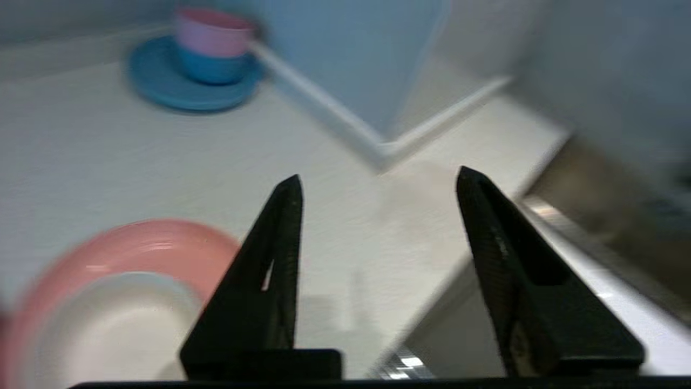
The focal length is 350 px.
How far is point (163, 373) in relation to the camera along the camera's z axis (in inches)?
11.48

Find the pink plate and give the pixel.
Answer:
(161,246)

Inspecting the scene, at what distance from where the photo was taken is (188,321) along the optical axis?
32.0 centimetres

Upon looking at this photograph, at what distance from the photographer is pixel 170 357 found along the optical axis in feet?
0.981
